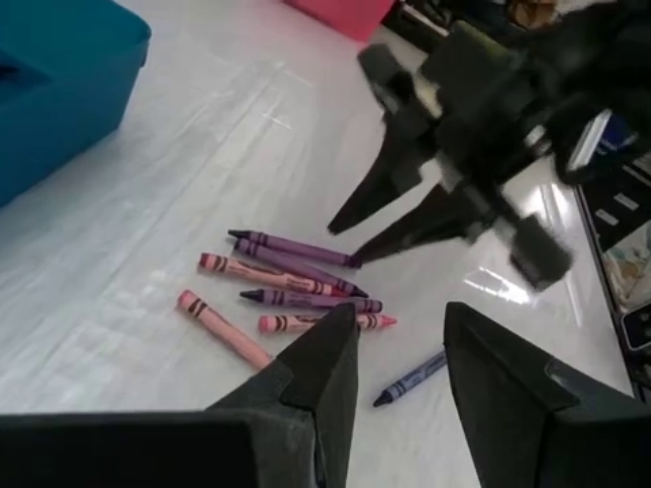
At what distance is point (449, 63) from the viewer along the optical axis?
0.736 feet

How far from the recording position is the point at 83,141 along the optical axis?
26.8cm

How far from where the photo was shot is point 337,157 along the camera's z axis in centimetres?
39.3

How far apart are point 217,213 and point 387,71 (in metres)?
0.141

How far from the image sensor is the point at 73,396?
0.624 feet

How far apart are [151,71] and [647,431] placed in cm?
39.5

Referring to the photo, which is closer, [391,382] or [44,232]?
[44,232]

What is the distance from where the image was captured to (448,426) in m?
0.257

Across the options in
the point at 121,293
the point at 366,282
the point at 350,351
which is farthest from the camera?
the point at 366,282

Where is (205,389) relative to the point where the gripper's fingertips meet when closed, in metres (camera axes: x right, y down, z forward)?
(-0.076, 0.049, 0.106)

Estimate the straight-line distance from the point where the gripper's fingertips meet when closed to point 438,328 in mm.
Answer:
214

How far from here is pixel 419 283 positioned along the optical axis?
331mm

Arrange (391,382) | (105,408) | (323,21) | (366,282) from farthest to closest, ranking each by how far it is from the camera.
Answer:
1. (323,21)
2. (366,282)
3. (391,382)
4. (105,408)

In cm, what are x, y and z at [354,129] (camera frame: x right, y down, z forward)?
(3.0, -11.4, 43.9)

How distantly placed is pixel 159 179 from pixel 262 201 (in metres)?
0.068

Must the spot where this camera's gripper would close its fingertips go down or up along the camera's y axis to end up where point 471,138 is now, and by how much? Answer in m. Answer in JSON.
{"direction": "up", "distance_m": 0.080}

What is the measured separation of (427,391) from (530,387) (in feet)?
0.725

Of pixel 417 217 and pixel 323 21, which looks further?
pixel 323 21

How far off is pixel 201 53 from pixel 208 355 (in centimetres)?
29.7

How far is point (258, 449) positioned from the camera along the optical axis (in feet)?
0.126

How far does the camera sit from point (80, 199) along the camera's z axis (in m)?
0.254

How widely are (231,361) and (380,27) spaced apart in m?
0.587

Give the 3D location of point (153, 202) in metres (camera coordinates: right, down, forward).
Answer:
(-0.103, -0.025, 0.275)

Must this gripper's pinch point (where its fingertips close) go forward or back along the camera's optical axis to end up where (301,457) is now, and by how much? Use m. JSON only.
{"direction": "back", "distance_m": 0.055}

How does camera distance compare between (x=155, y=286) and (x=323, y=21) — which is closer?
(x=155, y=286)

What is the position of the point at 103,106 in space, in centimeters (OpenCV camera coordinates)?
(-12.8, -8.0, 26.4)

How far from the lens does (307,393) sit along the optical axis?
0.209 feet
